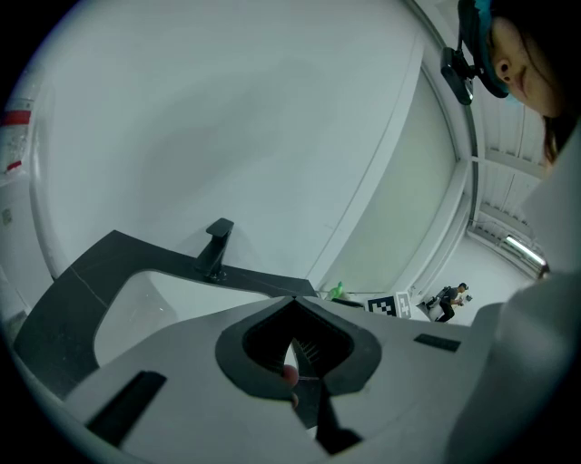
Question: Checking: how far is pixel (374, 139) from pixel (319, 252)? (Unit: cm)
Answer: 48.9 centimetres

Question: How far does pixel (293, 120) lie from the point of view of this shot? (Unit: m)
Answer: 0.314 metres

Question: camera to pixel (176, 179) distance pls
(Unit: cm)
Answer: 28.8 centimetres

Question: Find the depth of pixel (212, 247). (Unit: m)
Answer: 0.317 metres

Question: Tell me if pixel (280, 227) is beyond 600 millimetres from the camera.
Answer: no

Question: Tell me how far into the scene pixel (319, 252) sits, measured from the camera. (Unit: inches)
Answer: 21.5 inches

